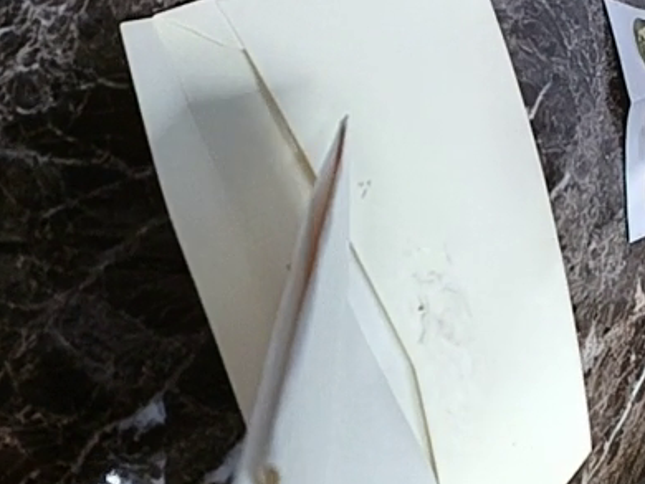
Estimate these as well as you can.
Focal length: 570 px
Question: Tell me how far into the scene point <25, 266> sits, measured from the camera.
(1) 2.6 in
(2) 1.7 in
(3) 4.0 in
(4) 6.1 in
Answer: (3) 4.0 in

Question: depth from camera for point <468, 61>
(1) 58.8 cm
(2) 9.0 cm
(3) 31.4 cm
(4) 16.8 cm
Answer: (4) 16.8 cm

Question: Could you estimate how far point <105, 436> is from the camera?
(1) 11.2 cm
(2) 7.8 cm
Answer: (1) 11.2 cm

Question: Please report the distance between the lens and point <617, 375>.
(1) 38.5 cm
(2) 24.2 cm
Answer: (2) 24.2 cm

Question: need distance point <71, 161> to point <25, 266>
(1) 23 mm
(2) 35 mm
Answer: (1) 23 mm

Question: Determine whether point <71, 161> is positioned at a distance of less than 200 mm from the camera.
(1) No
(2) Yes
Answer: (2) Yes

